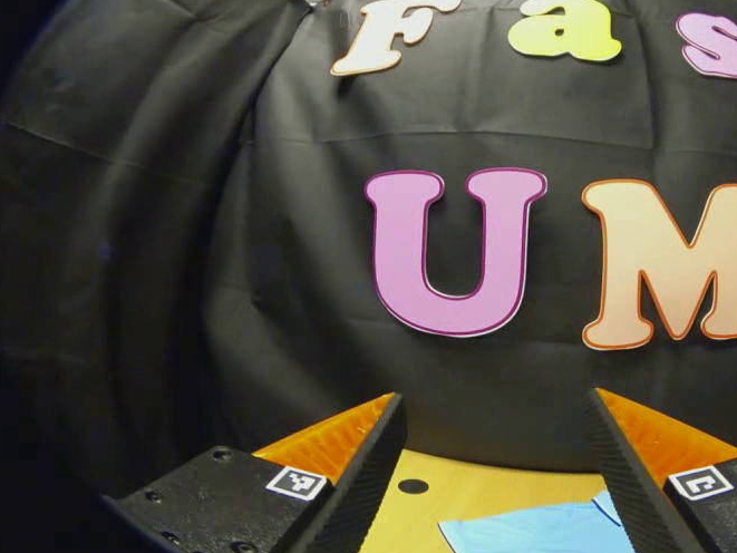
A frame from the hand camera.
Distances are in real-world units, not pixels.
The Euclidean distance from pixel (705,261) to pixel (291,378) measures 78.6 centimeters.
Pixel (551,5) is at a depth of 52.9 centimeters.
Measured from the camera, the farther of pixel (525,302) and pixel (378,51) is pixel (378,51).
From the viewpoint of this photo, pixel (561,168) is 47.8 centimeters away.
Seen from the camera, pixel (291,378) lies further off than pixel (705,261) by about 36.2 centimeters.
